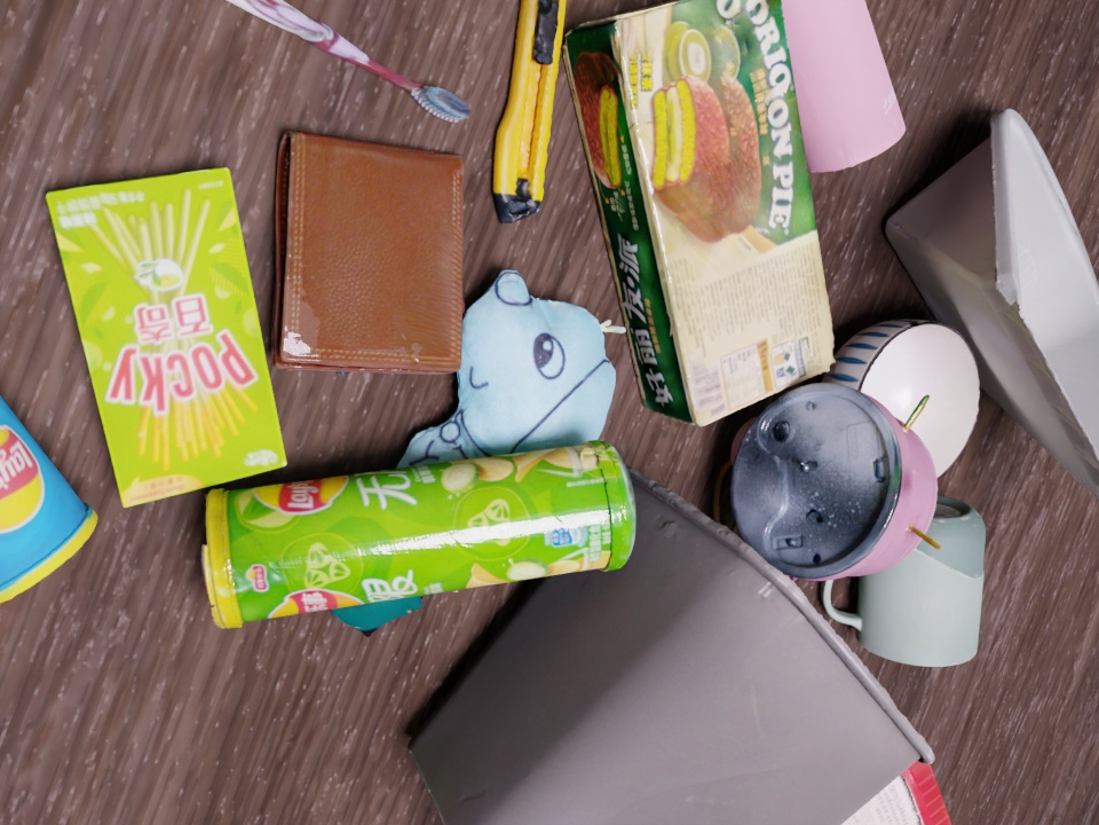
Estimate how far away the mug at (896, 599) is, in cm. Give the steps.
Opposite edges: (939, 496), (939, 667)
Real size across the view: about 12.4 cm
Size in pixels = 667 - 496 = 171 px
Focal length: about 1050 px
Distance = focal length * real size / size in pixels = 1050 * 12.4 / 171 = 76.1 cm
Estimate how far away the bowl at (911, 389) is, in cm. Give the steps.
Opposite edges: (839, 347), (962, 451)
Real size across the view: about 11.0 cm
Size in pixels = sqrt((962 - 839)^2 + (451 - 347)^2) = 161 px
Distance = focal length * real size / size in pixels = 1050 * 11.0 / 161 = 71.7 cm
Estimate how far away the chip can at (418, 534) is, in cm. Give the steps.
Opposite edges: (202, 562), (634, 507)
Real size across the view: about 22.9 cm
Size in pixels = sqrt((634 - 202)^2 + (562 - 507)^2) = 435 px
Distance = focal length * real size / size in pixels = 1050 * 22.9 / 435 = 55.3 cm
